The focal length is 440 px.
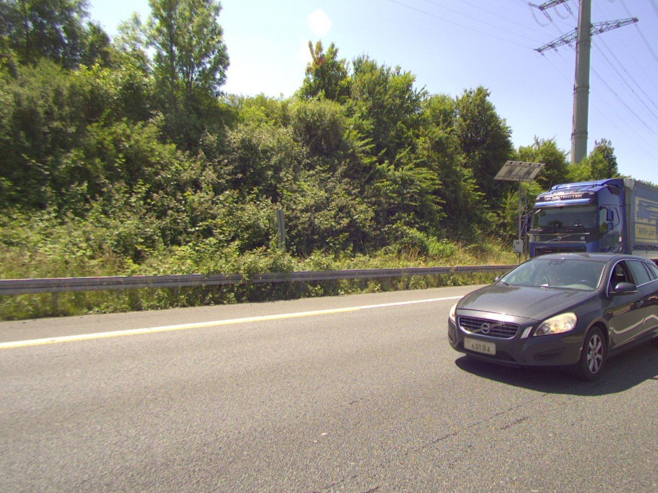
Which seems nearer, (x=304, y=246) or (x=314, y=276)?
(x=314, y=276)

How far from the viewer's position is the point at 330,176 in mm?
21946

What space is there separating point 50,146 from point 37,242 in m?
4.91

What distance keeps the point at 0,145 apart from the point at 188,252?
6.88 m

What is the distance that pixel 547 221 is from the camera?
628 inches

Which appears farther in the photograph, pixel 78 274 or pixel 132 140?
pixel 132 140

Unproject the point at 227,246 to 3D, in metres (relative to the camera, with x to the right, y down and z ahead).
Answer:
(-3.39, 0.01, 15.01)

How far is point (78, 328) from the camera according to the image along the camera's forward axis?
8.52m

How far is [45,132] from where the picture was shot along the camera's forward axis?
1587 cm

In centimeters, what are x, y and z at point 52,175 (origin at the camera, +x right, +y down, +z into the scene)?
(-890, -220, 1490)

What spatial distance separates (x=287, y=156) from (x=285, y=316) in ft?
44.1

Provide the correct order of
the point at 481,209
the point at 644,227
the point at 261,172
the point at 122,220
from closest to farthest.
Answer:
the point at 122,220
the point at 644,227
the point at 261,172
the point at 481,209

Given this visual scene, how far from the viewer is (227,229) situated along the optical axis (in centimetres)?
1492

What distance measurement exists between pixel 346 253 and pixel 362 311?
742 centimetres

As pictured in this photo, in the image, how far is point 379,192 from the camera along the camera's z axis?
22508 millimetres

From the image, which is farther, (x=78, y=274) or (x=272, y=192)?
(x=272, y=192)

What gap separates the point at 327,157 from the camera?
23.1 m

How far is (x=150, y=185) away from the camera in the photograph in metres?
16.1

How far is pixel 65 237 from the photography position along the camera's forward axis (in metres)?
12.8

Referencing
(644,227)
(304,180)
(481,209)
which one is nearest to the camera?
(644,227)

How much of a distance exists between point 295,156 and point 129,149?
8.27m

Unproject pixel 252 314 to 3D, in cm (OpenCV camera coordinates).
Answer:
(-169, 147, 1002)

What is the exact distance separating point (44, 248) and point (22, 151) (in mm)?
4988
